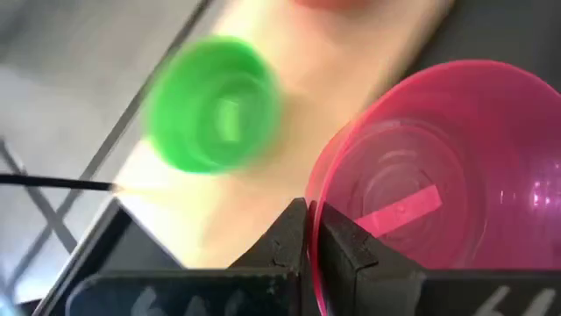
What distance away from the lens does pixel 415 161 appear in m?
0.137

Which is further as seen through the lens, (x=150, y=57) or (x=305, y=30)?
(x=150, y=57)

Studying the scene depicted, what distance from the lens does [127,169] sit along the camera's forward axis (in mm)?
321

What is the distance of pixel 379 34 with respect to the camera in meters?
0.260

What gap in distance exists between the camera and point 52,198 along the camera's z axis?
60.64 inches

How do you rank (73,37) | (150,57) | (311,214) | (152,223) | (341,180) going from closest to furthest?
(311,214), (341,180), (152,223), (150,57), (73,37)

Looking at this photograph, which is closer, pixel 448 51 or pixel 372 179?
pixel 372 179

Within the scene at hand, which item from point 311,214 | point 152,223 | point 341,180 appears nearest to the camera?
point 311,214

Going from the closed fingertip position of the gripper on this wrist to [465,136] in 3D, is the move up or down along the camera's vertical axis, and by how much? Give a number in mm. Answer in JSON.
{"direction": "up", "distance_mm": 31}

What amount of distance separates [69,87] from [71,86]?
0.012 meters

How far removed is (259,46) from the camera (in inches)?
11.73

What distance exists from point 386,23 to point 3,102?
2.491 meters

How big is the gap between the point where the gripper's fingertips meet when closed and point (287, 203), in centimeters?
14.8

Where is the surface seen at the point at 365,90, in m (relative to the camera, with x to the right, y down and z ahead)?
(0.074, -0.063, 0.254)

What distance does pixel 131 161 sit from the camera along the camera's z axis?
322 mm

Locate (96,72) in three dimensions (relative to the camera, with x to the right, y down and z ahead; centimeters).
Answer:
(-106.4, -50.5, 160.6)

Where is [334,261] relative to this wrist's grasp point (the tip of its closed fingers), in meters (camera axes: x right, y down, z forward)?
(0.003, 0.006, -0.037)

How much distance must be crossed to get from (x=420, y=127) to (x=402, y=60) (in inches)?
5.85

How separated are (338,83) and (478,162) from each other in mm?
152

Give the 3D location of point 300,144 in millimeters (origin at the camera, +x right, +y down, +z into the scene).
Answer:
(16, -15, 263)

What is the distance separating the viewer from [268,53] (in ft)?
0.961

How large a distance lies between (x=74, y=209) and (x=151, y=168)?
1510mm

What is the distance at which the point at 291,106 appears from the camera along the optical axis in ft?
0.896

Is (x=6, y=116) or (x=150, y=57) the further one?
(x=6, y=116)

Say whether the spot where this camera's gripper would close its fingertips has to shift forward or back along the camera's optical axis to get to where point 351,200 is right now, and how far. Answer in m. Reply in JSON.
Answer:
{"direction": "forward", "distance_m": 0.025}

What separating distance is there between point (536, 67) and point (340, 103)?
0.178 m

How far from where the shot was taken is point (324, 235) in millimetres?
80
